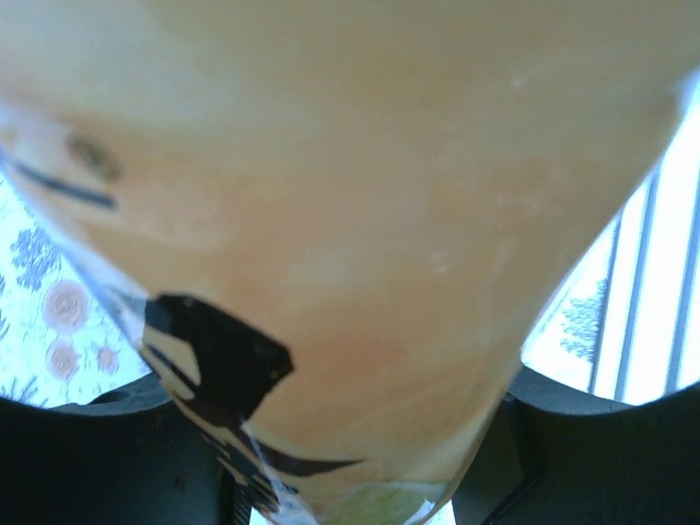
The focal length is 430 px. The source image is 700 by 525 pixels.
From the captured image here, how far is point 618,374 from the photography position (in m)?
0.272

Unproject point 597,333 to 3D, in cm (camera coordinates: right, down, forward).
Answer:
(16.2, 4.5, 27.4)

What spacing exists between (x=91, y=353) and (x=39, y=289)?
0.218 ft

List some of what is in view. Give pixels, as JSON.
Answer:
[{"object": "amber-yellow bottle", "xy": [362, 197]}]

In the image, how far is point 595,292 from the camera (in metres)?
0.275

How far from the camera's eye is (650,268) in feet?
0.889

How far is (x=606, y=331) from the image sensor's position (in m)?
0.273

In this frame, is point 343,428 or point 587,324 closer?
point 343,428

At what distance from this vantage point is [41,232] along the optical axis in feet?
1.087

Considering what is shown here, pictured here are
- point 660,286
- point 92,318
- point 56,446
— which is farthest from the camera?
point 92,318

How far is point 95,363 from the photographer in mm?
321

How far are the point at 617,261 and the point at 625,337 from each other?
0.049m

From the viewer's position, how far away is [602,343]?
0.274m

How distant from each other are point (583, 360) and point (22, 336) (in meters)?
0.410

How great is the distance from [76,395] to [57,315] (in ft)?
0.206

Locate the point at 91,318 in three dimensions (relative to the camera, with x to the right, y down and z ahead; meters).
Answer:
(-0.193, 0.042, 0.323)

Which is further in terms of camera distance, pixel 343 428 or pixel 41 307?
pixel 41 307

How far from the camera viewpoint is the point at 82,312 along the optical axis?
324 millimetres
